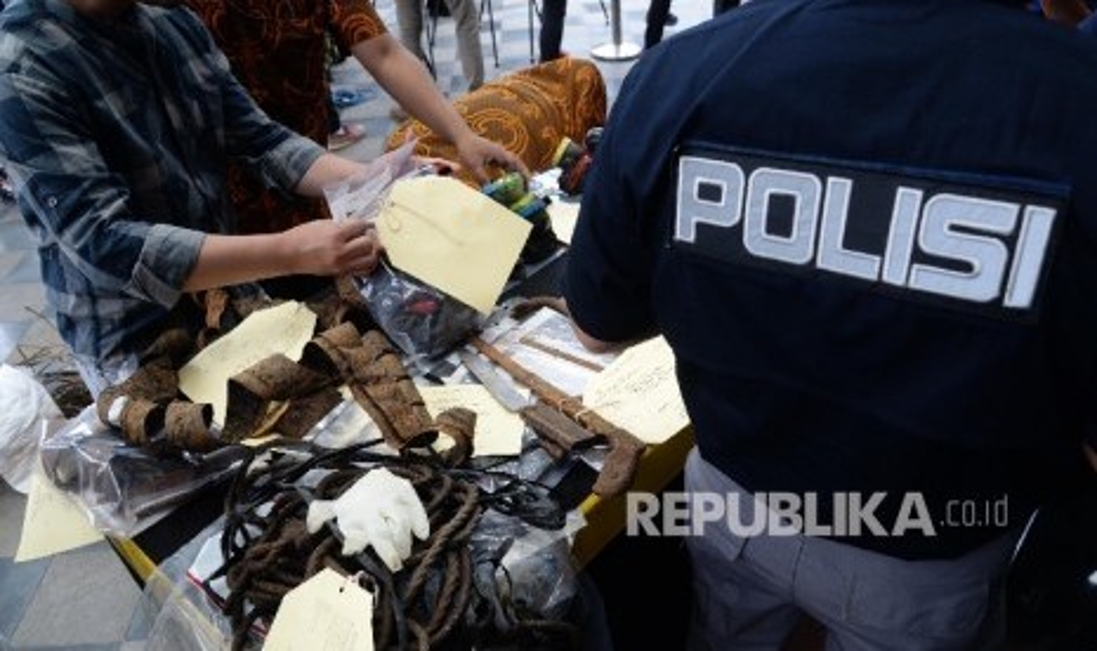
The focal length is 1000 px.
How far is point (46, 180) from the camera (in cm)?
152.7
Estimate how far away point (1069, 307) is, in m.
1.06
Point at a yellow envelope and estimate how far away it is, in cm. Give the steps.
Pixel: (451, 239)
Opposite edges: (388, 201), (513, 270)
Size in the image = √((513 − 388)² + (270 − 201)²) = 143 px
True size ≈ 25.1 cm
Depth = focal length × true size / size in the image = 1000 × 25.1 / 143 = 175.5 cm
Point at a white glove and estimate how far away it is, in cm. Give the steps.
Pixel: (376, 517)
Opposite edges: (310, 508), (428, 522)
Size in the image = √((428 − 310)² + (522 − 508)²) = 119 px
True size ≈ 15.9 cm
Depth = focal length × true size / size in the image = 1000 × 15.9 / 119 = 133.6 cm
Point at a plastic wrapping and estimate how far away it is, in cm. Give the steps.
Pixel: (392, 286)
Opposite edges: (364, 173), (435, 357)
Size in the image = √((435 − 364)² + (357 − 173)²) = 197 px
True size ≈ 34.5 cm
Depth = focal length × true size / size in the image = 1000 × 34.5 / 197 = 175.1 cm
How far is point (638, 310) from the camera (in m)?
1.41
